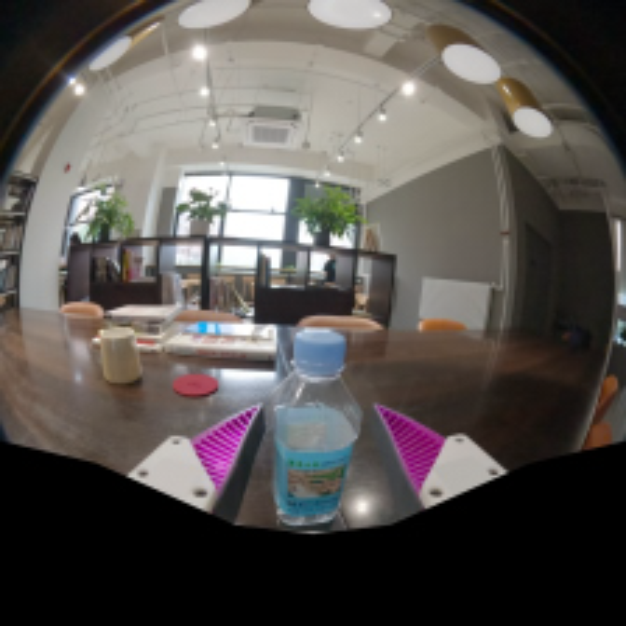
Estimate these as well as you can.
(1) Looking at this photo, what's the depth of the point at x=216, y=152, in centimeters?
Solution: About 492.1 centimeters.
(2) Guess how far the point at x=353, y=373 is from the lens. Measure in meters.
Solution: 0.533 meters from the camera.
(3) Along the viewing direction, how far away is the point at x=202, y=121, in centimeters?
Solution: The depth is 352.3 centimeters.
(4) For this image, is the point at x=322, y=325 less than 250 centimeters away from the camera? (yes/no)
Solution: Yes
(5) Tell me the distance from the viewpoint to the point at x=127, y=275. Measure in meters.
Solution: Depth: 1.464 meters.
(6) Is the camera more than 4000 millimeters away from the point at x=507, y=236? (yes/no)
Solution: No
